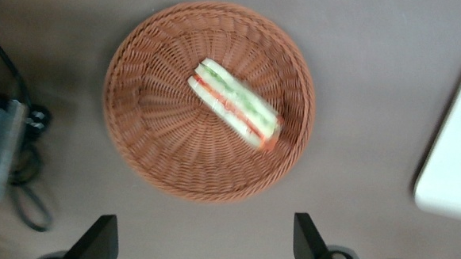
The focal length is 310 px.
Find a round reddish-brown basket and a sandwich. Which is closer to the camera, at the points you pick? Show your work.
Round reddish-brown basket: at (151, 144), depth ≈ 47.6 cm
Sandwich: at (235, 103), depth ≈ 39.5 cm
Comparison: 39.5 < 47.6
Answer: sandwich
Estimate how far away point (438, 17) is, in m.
0.461
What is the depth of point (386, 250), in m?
0.573
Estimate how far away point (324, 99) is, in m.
0.488
